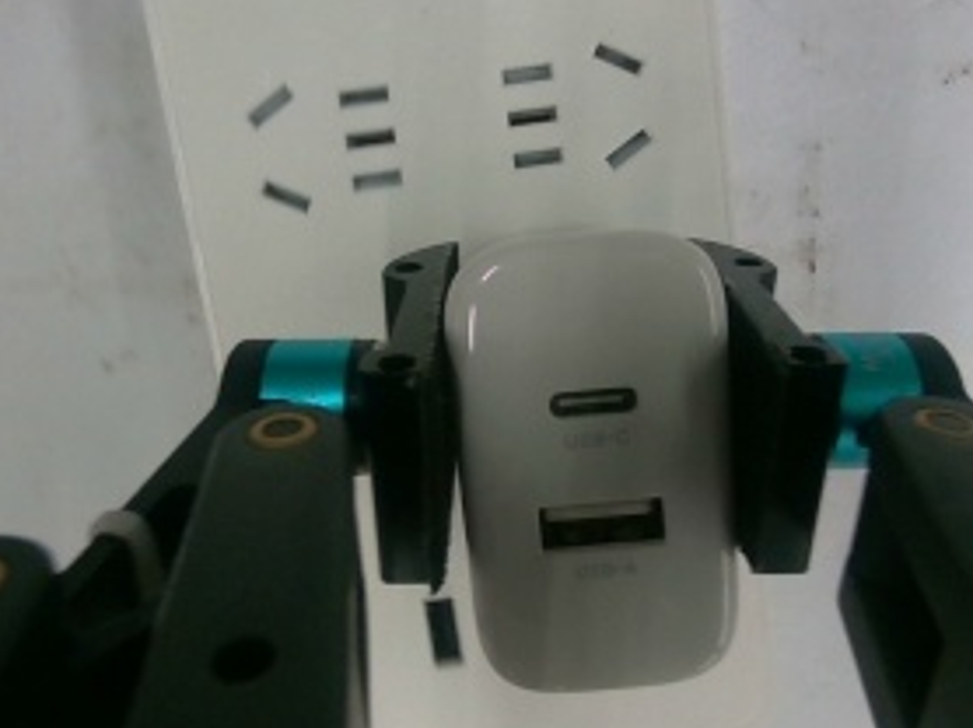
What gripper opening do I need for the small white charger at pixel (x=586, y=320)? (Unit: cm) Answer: Probably around 3.2 centimeters.
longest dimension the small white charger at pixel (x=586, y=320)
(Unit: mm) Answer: My estimate is 58 millimeters.
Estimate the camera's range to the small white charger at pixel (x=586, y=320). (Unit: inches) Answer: 3.6 inches.
